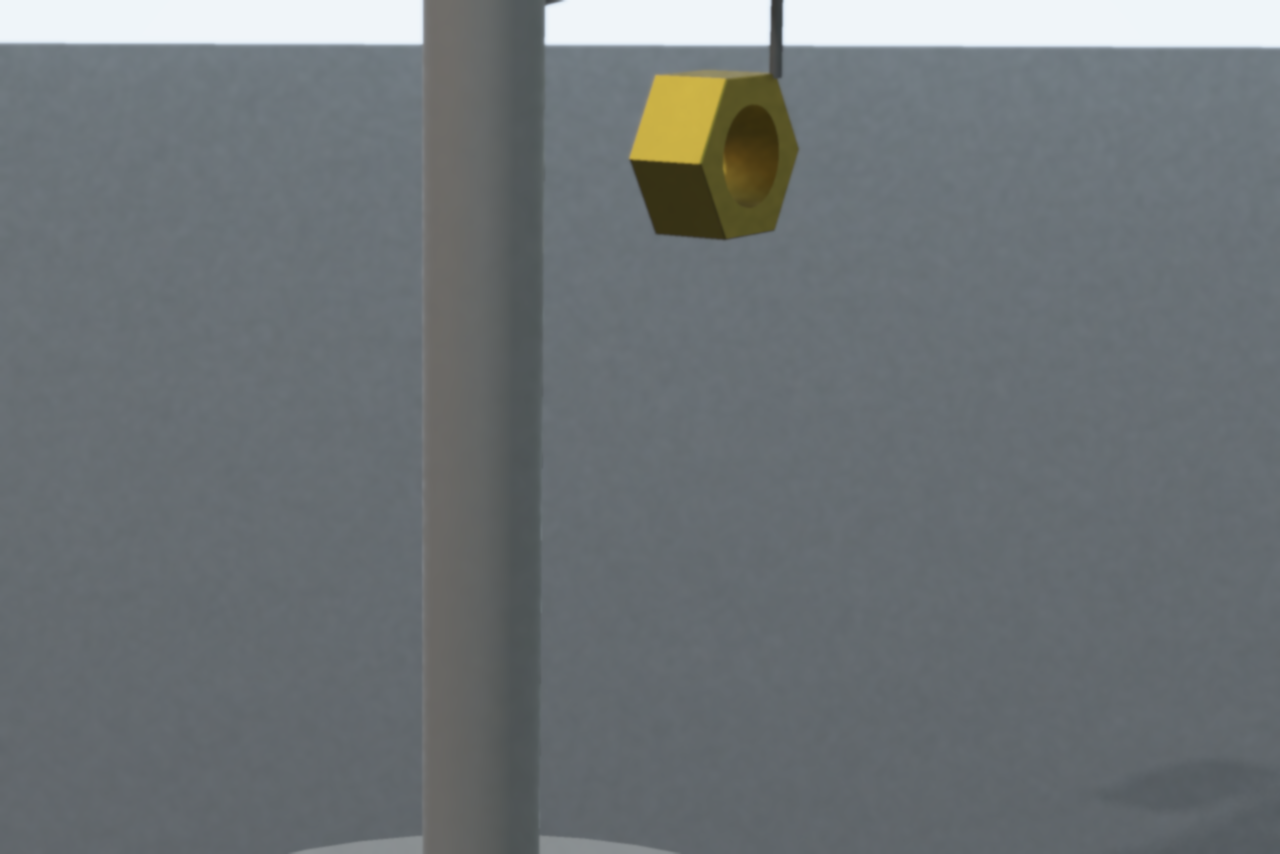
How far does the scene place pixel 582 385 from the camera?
1.299m

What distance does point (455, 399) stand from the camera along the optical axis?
0.523 meters

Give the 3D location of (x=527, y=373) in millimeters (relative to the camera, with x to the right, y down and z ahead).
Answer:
(-20, -9, 525)

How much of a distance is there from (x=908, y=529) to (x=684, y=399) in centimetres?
27.8

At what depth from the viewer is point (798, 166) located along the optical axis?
2.468 m

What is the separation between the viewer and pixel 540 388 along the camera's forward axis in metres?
0.530

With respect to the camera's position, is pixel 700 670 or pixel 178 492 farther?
pixel 178 492

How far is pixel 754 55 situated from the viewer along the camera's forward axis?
14.687 ft

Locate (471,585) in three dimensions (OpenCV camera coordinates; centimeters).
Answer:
(-3.0, 2.8, 52.8)

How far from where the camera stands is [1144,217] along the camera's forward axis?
6.808 feet

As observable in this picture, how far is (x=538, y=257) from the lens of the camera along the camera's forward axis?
0.525m

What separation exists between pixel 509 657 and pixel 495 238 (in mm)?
75

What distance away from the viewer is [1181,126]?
301.8cm

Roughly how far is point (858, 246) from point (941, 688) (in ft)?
3.580

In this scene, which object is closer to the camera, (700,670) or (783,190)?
(783,190)

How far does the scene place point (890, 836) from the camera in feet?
2.179

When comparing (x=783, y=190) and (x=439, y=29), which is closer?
(x=439, y=29)

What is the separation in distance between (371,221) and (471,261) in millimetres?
1476

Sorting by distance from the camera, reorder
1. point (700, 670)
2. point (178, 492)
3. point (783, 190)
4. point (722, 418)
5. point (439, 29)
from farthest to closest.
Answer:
point (722, 418) → point (178, 492) → point (700, 670) → point (783, 190) → point (439, 29)

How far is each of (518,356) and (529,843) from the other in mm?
90

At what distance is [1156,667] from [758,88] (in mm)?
286

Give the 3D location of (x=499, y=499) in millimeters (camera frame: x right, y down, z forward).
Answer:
(-25, 13, 526)

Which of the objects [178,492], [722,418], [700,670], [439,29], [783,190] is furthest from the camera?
[722,418]
